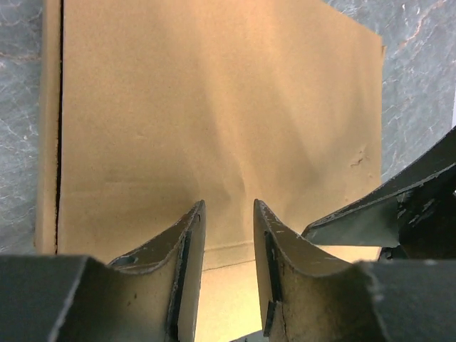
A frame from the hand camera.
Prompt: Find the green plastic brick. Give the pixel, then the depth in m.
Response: No green plastic brick in view, so I can't say.

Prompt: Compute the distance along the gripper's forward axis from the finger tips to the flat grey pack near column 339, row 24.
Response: I can't find the flat grey pack in this picture.

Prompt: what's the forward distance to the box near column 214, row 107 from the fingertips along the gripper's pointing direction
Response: roughly 0.053 metres

